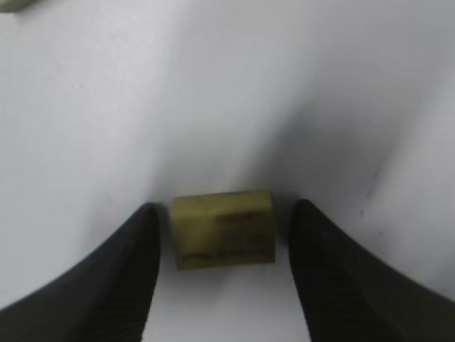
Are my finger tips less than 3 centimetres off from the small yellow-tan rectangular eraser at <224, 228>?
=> Yes
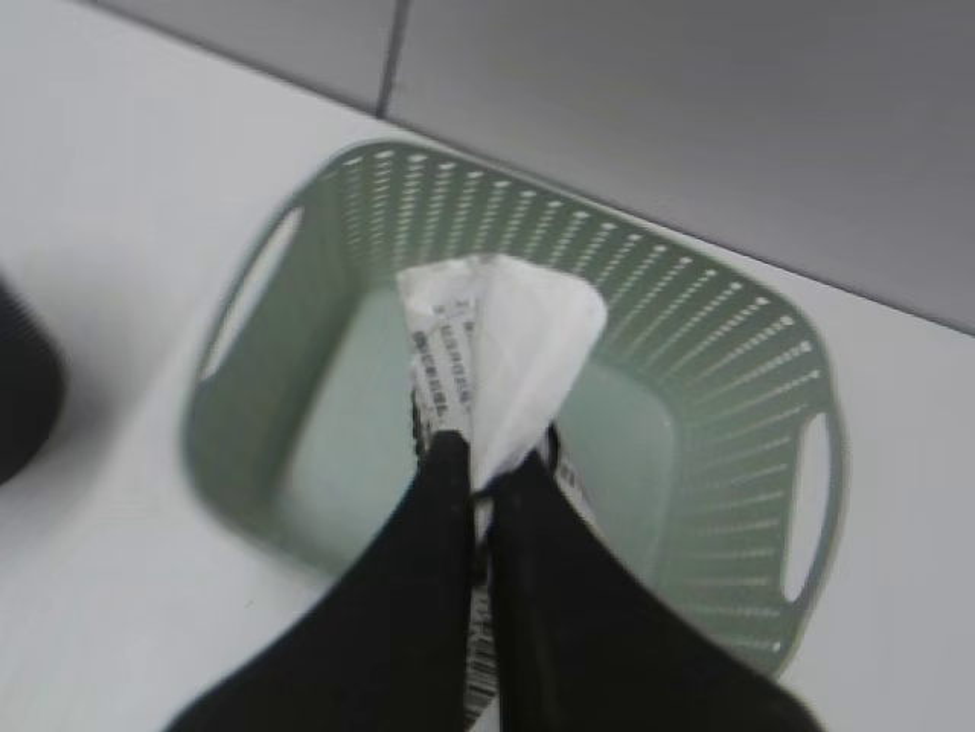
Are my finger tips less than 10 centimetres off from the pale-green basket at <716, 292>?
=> No
